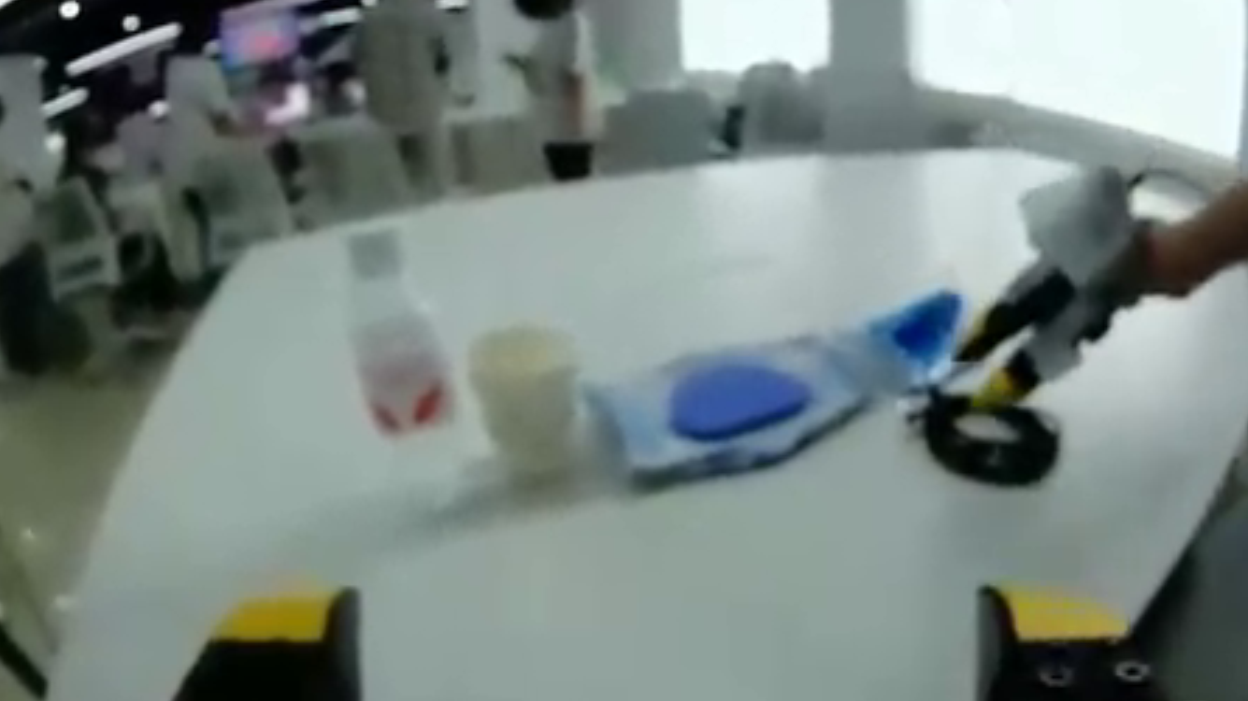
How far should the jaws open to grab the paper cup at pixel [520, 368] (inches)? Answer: 2.3
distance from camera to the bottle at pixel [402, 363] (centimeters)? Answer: 29.8
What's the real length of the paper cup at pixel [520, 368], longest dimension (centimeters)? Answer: 9.4
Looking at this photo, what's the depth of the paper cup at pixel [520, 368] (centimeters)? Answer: 33.8
